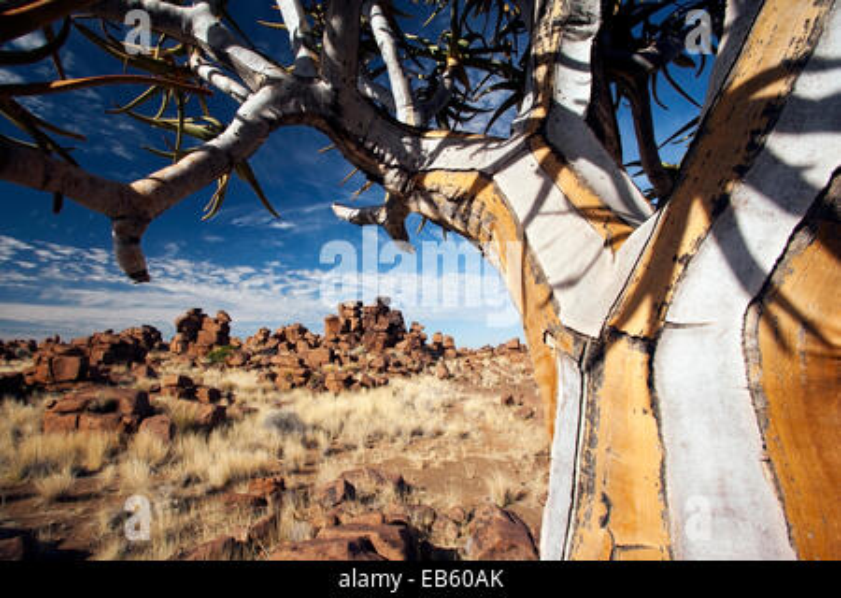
(1) Camera distance of the rocky outcrop seen at (499, 537)? Give it in meters. No need to be exact.
Solution: 3.4m
(2) As seen in the photo, which lies farther from the camera: point (584, 210) or point (19, 19)?
Solution: Point (584, 210)
(3) Point (813, 425) vs point (462, 184): is the first one nearer the camera?
Solution: Yep
(4) How much distance separates the camera from the brown rock seen at (326, 550)? Give it in meters. No need to be exact.
Solution: 2.8m
